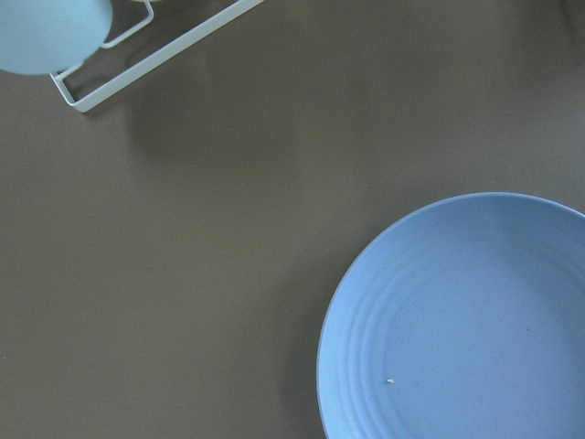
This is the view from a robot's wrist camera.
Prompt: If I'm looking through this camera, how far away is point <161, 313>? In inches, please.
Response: about 11.8 inches

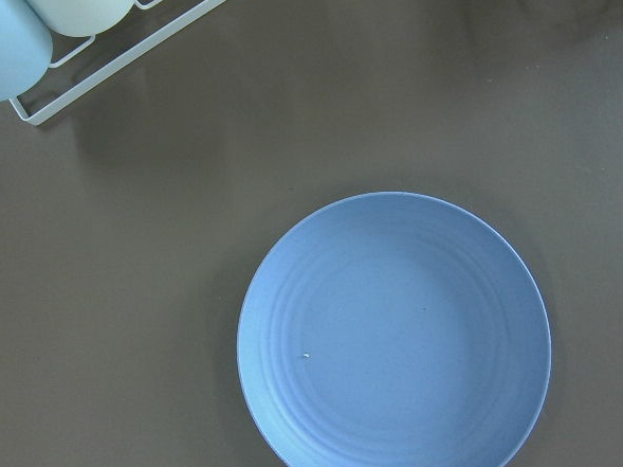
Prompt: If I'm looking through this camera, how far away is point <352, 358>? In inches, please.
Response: about 14.9 inches

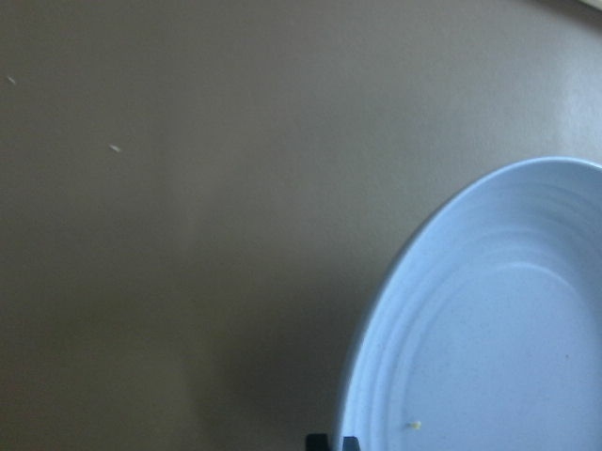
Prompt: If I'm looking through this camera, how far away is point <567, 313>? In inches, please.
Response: about 8.1 inches

